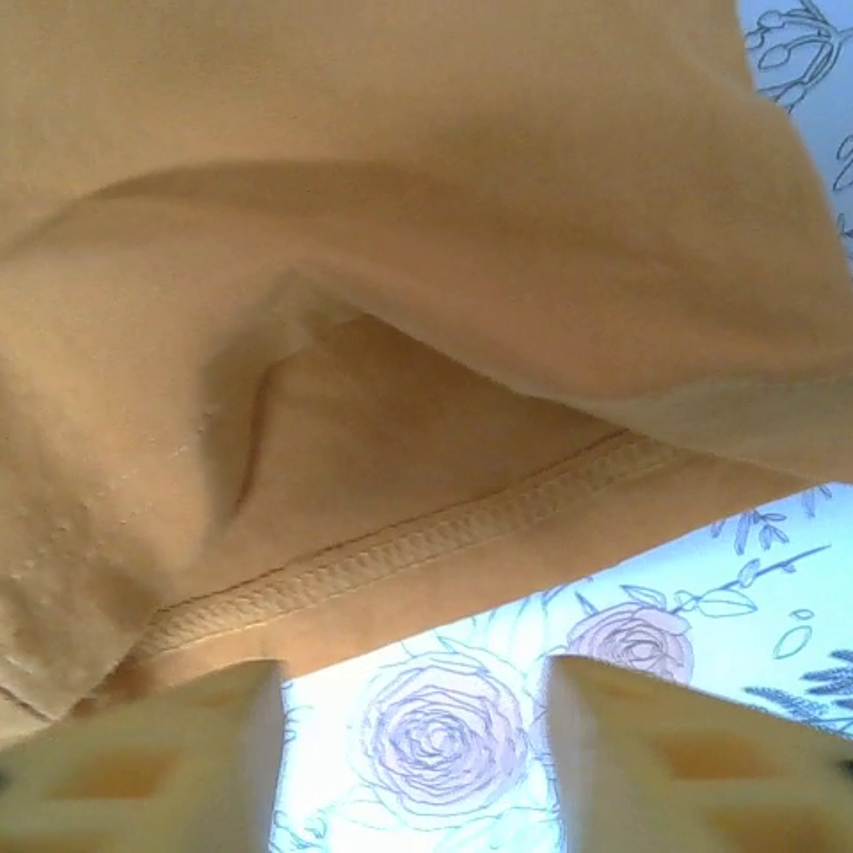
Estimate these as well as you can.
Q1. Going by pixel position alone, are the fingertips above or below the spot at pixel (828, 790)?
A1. above

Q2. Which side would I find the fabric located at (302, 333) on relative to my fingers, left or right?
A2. left

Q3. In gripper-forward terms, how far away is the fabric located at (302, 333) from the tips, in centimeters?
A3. 4.6

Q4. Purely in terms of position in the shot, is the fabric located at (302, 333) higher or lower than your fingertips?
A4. higher

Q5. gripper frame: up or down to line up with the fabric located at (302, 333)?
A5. up

